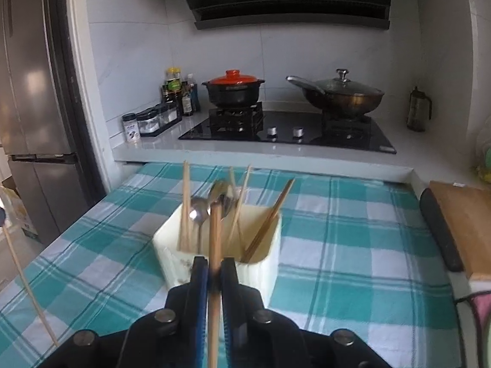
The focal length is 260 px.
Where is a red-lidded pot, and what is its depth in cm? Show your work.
Pixel: (233, 90)
Edges: (206, 88), (260, 88)
Size in pixels = 260 - 206 = 54 px
Physical size ≈ 20.5 cm
Depth = focal length * physical size / size in pixels = 260 * 20.5 / 54 = 98.7 cm
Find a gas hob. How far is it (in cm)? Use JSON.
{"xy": [286, 130], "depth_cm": 89.0}
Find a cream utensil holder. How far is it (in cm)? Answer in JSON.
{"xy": [260, 241], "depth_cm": 36.6}
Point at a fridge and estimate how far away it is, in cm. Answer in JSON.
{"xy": [30, 92], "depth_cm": 90.0}
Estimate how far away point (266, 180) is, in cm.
70.3
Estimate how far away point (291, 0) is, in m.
0.807
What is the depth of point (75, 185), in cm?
105.6
